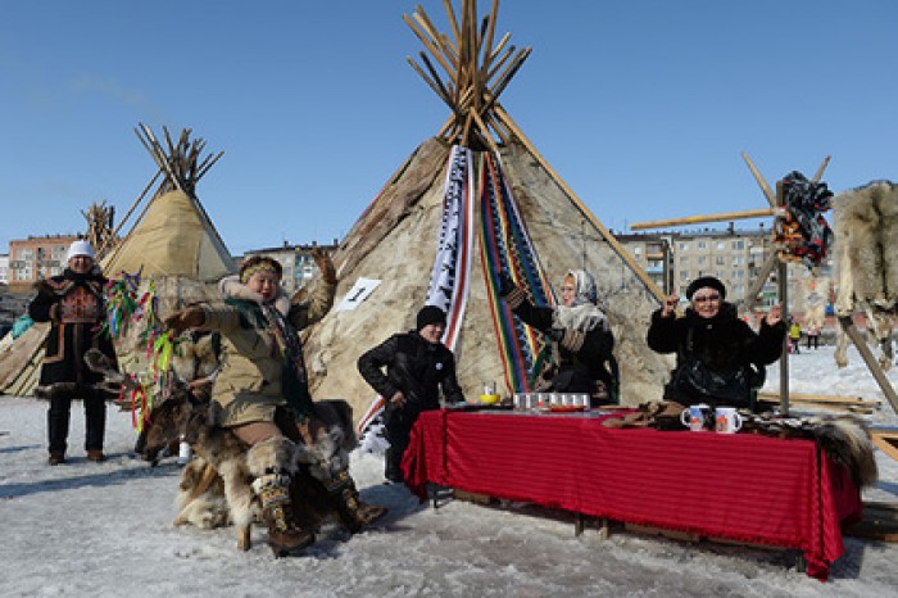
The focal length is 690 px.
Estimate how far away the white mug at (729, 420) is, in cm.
312.9
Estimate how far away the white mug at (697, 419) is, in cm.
324.2
